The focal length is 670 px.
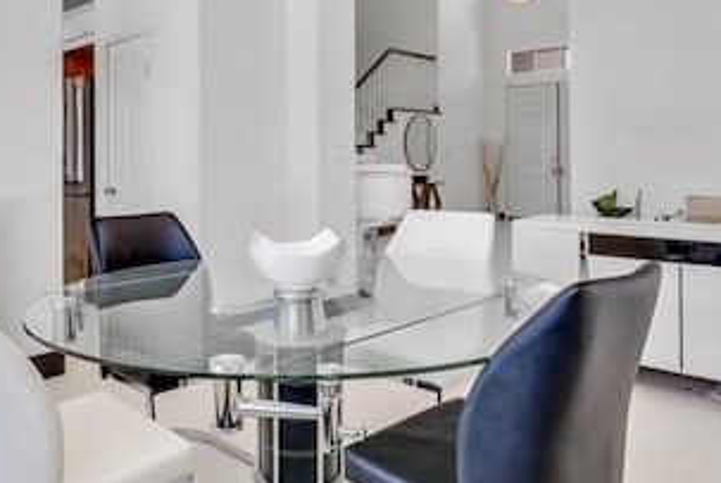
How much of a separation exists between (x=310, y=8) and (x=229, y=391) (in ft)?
9.82

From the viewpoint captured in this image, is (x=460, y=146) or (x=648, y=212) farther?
(x=460, y=146)

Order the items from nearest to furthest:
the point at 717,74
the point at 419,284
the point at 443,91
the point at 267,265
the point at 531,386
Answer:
the point at 531,386
the point at 267,265
the point at 419,284
the point at 717,74
the point at 443,91

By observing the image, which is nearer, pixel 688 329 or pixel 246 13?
pixel 688 329

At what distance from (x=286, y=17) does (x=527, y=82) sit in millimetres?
6210

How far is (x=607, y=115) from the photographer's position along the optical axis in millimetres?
7134

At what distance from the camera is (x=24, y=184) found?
3332 mm

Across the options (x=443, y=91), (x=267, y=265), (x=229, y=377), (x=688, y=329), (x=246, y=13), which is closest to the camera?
(x=229, y=377)

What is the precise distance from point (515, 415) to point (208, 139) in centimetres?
329

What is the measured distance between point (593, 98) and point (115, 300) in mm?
6234

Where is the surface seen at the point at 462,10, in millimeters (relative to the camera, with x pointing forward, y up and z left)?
(9818, 3493, -1501)

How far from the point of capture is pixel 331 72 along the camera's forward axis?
454 centimetres

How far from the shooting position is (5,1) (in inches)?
123

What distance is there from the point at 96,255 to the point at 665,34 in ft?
20.1

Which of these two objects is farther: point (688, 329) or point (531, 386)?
point (688, 329)

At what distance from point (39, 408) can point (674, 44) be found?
275 inches

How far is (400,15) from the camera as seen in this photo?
10065mm

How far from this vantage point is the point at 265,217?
4.59 m

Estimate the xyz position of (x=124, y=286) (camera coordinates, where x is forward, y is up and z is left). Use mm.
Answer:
(2433, -160, 884)

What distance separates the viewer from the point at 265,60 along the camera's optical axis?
450cm

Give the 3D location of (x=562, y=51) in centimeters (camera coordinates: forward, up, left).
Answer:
(971, 280, -288)

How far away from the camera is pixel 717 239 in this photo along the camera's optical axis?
10.6 ft

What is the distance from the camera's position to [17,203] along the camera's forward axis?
3316 millimetres
